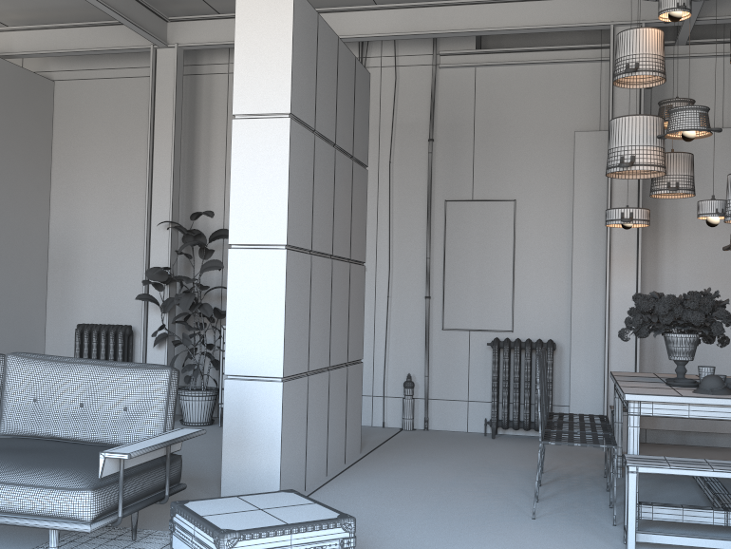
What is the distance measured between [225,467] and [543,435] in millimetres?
1980

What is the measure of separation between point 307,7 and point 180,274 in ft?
14.7

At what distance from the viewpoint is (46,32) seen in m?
9.13

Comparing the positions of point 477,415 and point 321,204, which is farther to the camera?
point 477,415

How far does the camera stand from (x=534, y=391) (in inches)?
329

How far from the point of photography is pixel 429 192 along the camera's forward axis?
862 centimetres

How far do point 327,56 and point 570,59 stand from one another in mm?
3336

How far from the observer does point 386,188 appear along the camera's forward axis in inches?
347

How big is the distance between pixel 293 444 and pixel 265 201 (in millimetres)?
1557

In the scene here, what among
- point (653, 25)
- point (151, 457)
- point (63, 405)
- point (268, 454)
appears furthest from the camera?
point (653, 25)

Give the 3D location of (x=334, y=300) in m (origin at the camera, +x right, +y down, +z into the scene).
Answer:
(-0.23, 0.19, 6.27)

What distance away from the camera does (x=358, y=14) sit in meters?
8.29

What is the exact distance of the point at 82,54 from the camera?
29.8ft

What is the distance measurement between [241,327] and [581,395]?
13.4 ft

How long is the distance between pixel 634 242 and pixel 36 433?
5.34 m

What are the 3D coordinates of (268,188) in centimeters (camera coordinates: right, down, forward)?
(-61, -54, 526)

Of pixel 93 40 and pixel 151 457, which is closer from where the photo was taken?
pixel 151 457

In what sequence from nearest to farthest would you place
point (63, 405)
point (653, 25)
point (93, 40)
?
point (63, 405)
point (653, 25)
point (93, 40)

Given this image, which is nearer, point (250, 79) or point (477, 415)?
point (250, 79)

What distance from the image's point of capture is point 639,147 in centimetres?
576

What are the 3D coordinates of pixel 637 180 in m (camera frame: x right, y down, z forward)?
(2.46, -0.85, 7.61)

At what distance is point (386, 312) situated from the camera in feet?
28.5

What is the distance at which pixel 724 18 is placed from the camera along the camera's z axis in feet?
24.4
